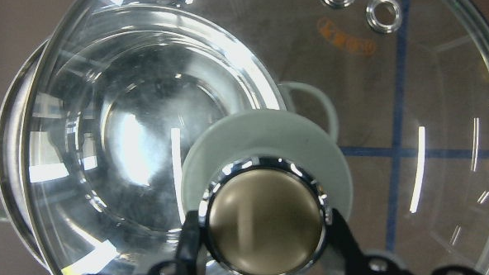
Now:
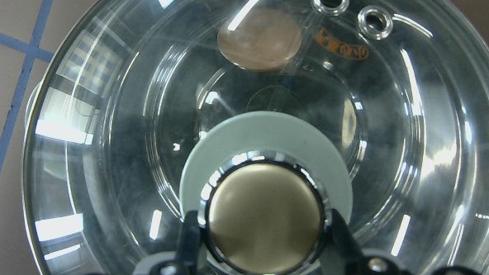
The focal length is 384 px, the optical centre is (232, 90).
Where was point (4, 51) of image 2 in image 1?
out of view
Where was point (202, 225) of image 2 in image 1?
moved
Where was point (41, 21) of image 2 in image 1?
out of view
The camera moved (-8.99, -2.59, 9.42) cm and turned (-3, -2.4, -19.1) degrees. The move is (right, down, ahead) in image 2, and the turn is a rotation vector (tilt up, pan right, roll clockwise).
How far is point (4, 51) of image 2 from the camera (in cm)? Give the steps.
Same point in image 1: out of view, so can't triangulate
Estimated depth ~ 37.1 cm
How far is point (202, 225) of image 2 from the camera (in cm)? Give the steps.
Same point in image 1: it moved, so can't triangulate
Estimated depth ~ 14.0 cm
